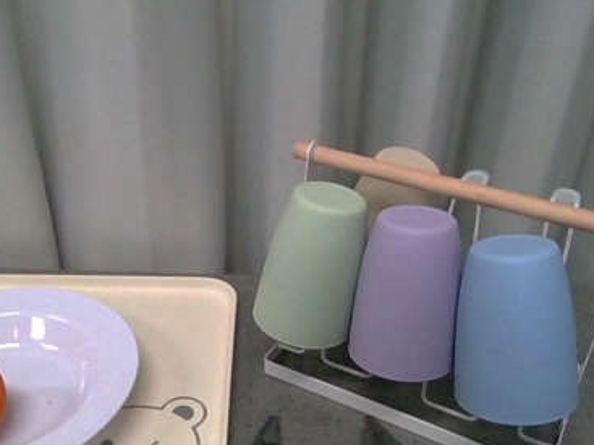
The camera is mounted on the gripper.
Q1. nearer the camera? the point at (415, 275) or the point at (489, 44)
[A] the point at (415, 275) [B] the point at (489, 44)
A1. [A]

Q2. how far between the point at (415, 275) and the point at (237, 342)
[A] 323 millimeters [B] 209 millimeters
A2. [B]

Q3. Check which of the point at (237, 342) and the point at (313, 238) is farther from the camera.
[A] the point at (313, 238) [B] the point at (237, 342)
A3. [B]

Q4. Now determine: the point at (15, 426) or the point at (308, 364), which is farther from the camera?
[A] the point at (308, 364) [B] the point at (15, 426)
A4. [A]

Q5. How far away from the viewer does the point at (65, 94) sit?
[A] 582 millimeters [B] 273 millimeters [C] 1242 millimeters [D] 128 millimeters
A5. [A]

